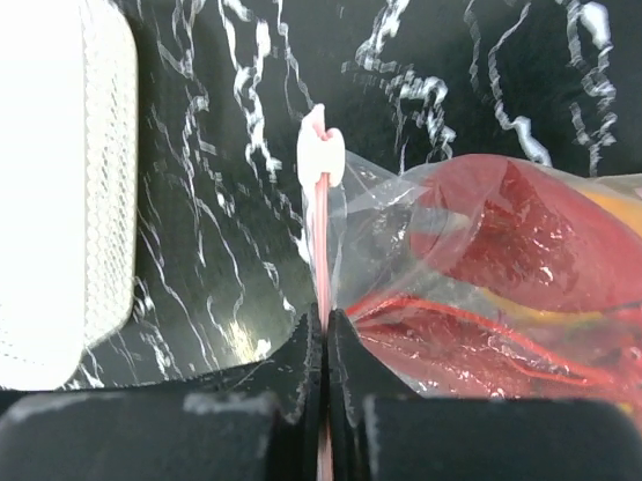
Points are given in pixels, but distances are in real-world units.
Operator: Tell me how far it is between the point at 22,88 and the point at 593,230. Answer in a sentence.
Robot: The 3D distance between the point at 22,88 and the point at 593,230 comes to 503 mm.
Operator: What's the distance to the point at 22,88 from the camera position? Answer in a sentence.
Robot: From where the picture was taken, the point at 22,88 is about 443 mm away.
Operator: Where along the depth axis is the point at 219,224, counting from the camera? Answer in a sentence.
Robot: The range from the camera to the point at 219,224 is 392 mm.
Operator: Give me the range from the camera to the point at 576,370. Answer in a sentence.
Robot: The point at 576,370 has a depth from the camera of 252 mm.
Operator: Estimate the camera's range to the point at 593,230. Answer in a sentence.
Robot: Looking through the camera, the point at 593,230 is about 266 mm away.
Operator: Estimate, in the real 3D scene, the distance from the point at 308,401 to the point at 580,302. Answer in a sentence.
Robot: The segment joining the point at 308,401 and the point at 580,302 has a length of 243 mm.
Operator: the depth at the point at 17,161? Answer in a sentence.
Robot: Measured from the camera, the point at 17,161 is 459 mm away.
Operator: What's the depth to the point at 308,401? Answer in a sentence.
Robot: Seen from the camera, the point at 308,401 lies at a depth of 77 mm.
